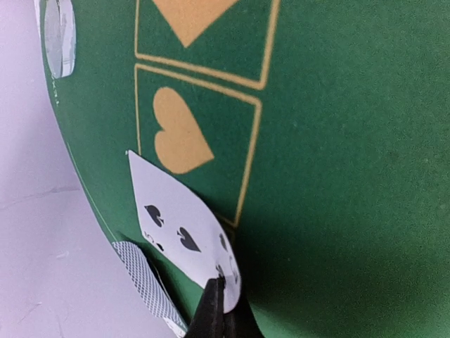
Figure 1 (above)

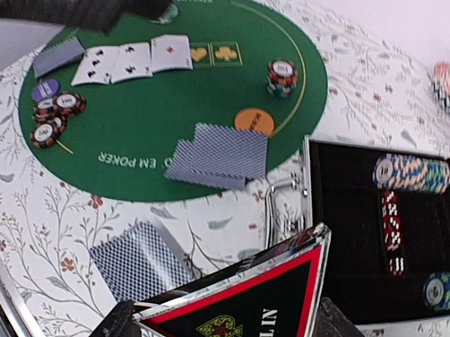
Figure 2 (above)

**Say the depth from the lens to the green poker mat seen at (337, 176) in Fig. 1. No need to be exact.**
The green poker mat seen at (337, 176) in Fig. 1 sits about 48mm away.

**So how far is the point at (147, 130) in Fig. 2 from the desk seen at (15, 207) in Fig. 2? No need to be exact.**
That's roughly 191mm.

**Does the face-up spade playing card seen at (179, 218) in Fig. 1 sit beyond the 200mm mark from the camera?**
No

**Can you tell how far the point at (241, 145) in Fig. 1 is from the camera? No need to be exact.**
The point at (241, 145) in Fig. 1 sits about 63mm away.

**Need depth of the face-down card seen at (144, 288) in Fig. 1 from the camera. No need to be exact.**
Looks like 169mm.

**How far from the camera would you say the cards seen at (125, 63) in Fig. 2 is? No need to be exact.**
It's 427mm away.

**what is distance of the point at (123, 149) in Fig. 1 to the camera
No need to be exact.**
Roughly 113mm from the viewpoint.

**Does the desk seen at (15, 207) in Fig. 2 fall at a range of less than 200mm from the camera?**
No

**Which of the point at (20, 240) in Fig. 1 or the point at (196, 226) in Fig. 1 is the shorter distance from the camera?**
Pretty sure it's the point at (196, 226) in Fig. 1.

